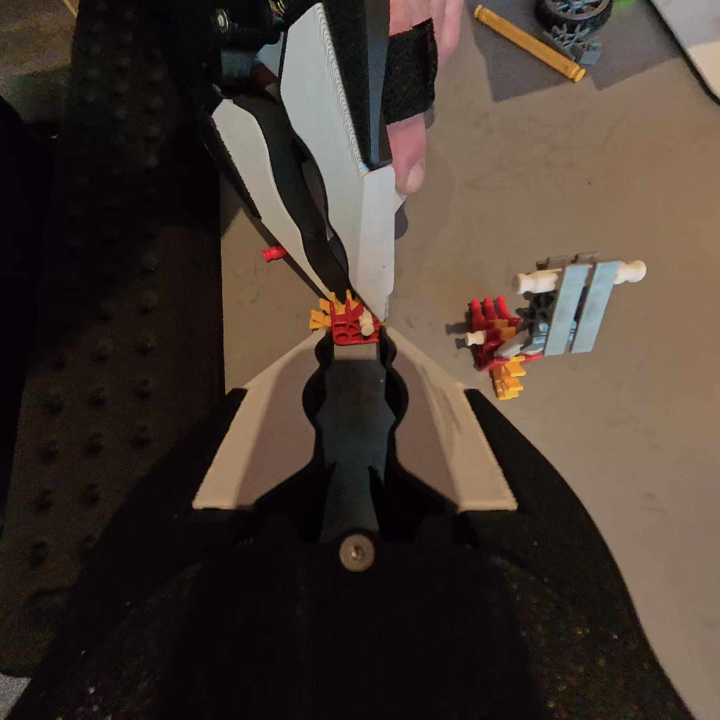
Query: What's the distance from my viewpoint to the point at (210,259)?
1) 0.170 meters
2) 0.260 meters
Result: 1
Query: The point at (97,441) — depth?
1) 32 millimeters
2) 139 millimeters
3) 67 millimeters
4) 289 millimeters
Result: 2
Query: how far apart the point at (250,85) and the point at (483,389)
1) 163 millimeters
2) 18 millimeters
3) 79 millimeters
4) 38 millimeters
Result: 1
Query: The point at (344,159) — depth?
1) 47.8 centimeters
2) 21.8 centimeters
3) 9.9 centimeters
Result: 3
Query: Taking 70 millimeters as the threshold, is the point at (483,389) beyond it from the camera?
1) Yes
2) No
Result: 1
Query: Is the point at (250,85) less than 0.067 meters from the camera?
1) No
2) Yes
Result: 1
